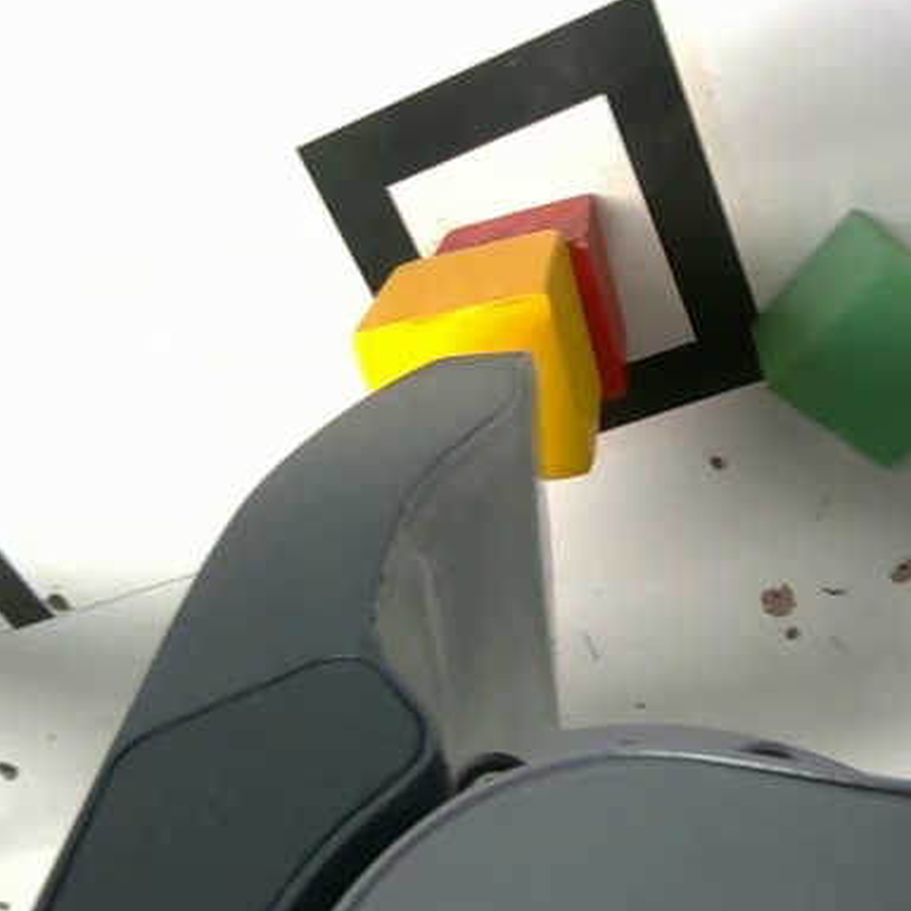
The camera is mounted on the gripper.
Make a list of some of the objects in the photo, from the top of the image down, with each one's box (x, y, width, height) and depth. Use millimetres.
- red cube: [437, 195, 192, 204], 223 mm
- yellow cube: [356, 230, 244, 249], 174 mm

